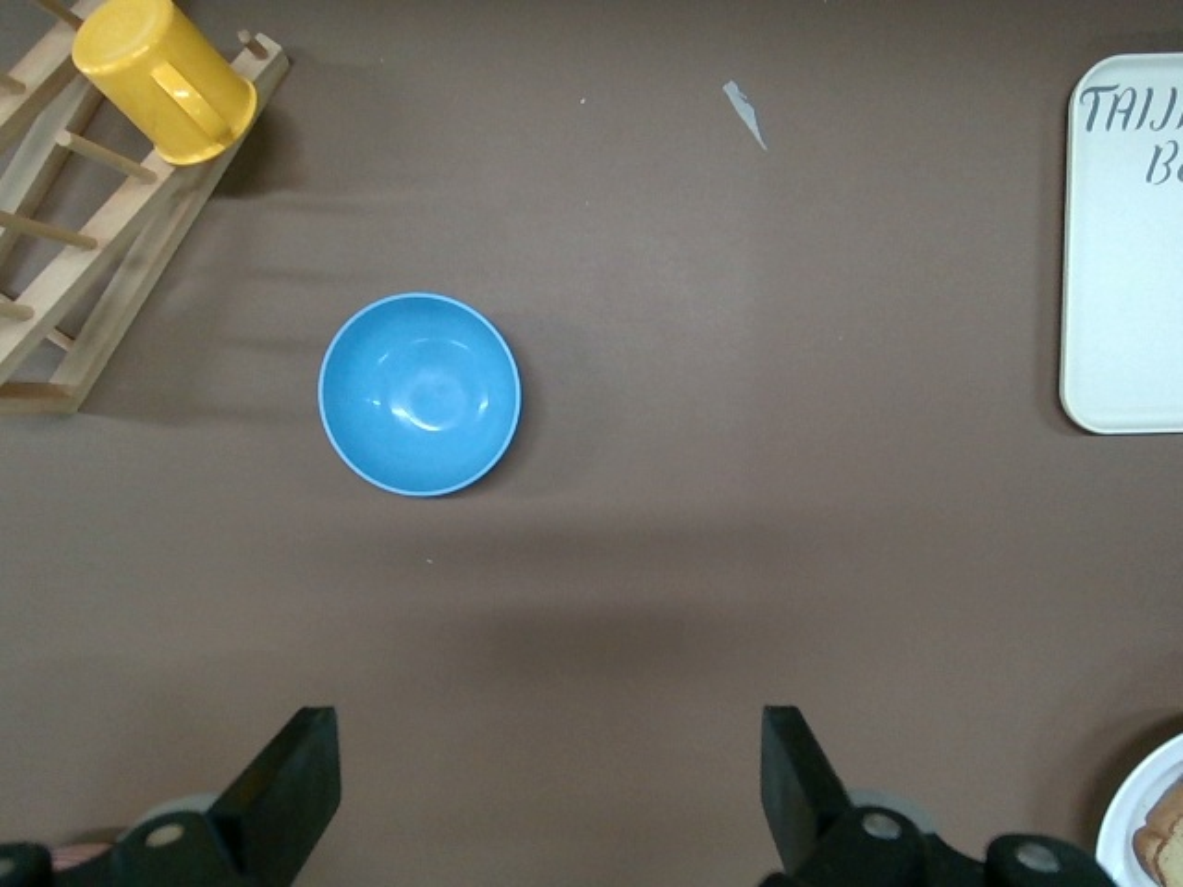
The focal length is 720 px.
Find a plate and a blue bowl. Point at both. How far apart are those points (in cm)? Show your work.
Plate: pixel (1111, 858), depth ~ 53.8 cm
Blue bowl: pixel (420, 387), depth ~ 51.5 cm
Difference in the image plane ~ 62.6 cm
Depth difference = 53.8 - 51.5 = 2.3 cm
Straight-line distance = sqrt(difference in the image plane**2 + depth difference**2) = sqrt(62.6**2 + 2.3**2) = 62.6 cm
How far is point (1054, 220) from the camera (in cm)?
51.4
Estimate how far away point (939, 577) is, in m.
0.538
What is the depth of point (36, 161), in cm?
50.1
